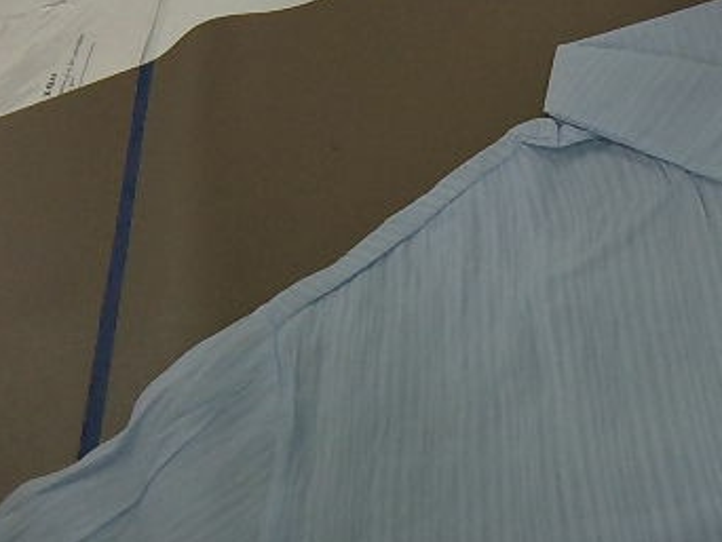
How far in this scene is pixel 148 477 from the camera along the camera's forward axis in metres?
0.42

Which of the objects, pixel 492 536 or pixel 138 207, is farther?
pixel 138 207

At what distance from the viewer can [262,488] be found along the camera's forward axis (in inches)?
15.54

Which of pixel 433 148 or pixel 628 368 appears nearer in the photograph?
pixel 628 368

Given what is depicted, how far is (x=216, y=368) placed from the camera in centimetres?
43.7

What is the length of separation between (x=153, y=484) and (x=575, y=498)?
18.1 cm

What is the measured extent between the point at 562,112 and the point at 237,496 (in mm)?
212

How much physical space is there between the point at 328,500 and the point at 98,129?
293 millimetres

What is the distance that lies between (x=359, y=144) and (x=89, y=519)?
0.671ft

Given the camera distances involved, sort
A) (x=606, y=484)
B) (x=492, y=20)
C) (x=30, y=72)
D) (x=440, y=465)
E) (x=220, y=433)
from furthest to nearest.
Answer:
1. (x=30, y=72)
2. (x=492, y=20)
3. (x=220, y=433)
4. (x=440, y=465)
5. (x=606, y=484)

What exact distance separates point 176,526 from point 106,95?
286mm

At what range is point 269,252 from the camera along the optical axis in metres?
0.46

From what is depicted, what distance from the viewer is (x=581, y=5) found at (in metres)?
0.46

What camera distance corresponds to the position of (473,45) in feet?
1.57

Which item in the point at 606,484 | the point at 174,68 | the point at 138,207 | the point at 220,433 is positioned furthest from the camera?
the point at 174,68

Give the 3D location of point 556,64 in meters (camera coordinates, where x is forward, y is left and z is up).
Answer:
(0.440, -0.089, 0.095)

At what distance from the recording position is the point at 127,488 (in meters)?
0.42

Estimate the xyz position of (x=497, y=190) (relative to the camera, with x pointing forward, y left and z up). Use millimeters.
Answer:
(422, -59, 35)

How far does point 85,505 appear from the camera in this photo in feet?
1.40

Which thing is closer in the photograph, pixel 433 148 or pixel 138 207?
pixel 433 148

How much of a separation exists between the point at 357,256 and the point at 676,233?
14.1cm

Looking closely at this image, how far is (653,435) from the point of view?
0.33 meters

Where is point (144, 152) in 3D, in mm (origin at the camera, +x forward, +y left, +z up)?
(546, 116, 64)
